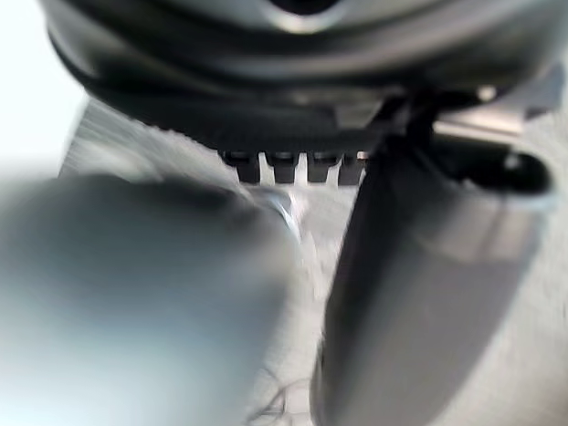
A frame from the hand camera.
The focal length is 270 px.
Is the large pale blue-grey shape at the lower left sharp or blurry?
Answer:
blurry
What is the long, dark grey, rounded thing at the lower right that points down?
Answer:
a gripper finger
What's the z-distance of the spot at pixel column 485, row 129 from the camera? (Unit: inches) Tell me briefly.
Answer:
Roughly 1.8 inches.
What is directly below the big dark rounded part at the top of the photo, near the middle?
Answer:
a row of small black teeth
